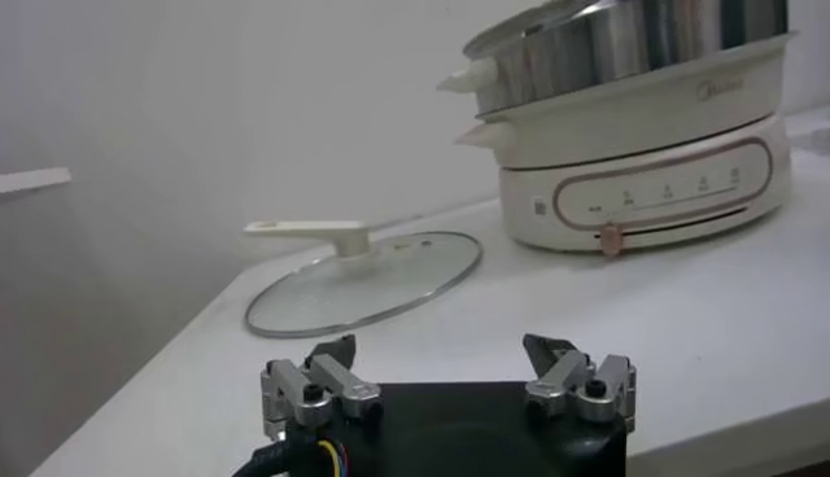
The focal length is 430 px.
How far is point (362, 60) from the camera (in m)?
0.690
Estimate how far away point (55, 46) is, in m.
0.633
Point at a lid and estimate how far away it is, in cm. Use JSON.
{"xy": [341, 293], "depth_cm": 46.8}
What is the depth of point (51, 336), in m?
0.743
